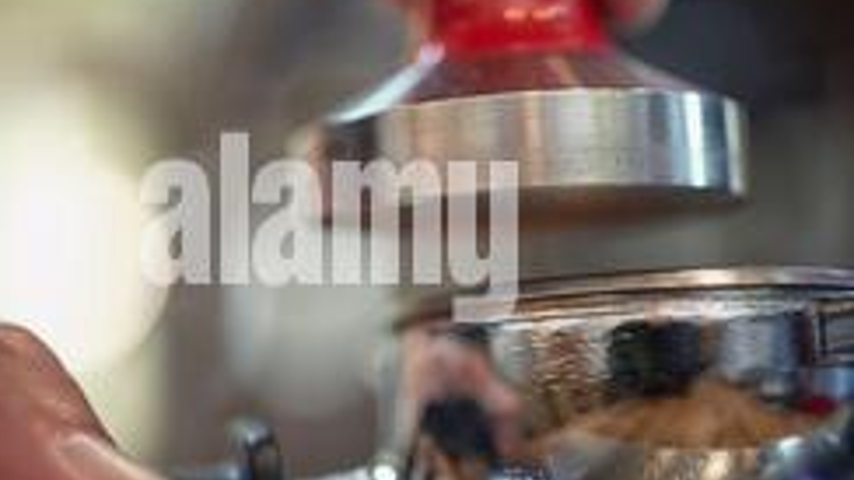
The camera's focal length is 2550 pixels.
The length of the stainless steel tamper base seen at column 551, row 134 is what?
2.2 inches.

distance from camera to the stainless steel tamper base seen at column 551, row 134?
12.7 inches.

